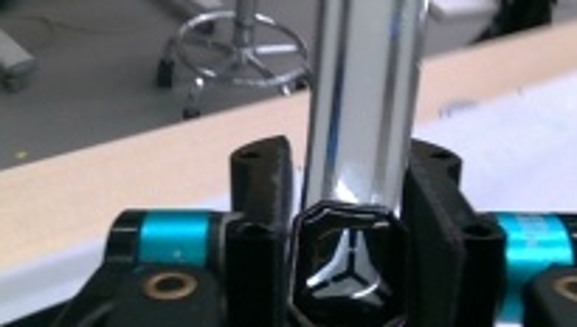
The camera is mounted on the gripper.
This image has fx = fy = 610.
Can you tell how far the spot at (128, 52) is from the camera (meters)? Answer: About 1.619m.
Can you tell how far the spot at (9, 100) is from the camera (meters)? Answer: About 1.393m.
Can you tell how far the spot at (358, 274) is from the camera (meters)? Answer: About 0.090m.
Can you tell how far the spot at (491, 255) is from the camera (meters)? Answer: About 0.074m.
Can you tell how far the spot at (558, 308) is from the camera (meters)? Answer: About 0.064m.
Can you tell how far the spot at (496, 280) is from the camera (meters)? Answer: About 0.075m.
